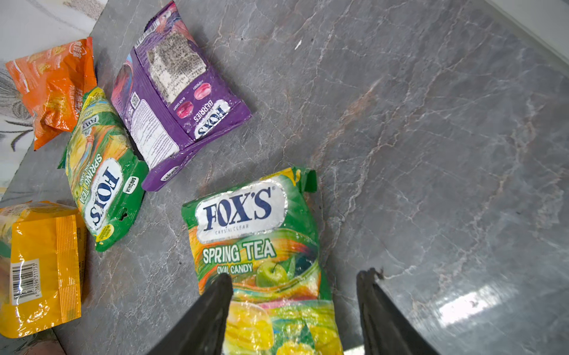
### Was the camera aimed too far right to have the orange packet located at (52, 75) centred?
Yes

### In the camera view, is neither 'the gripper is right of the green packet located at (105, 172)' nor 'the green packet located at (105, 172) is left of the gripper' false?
Yes

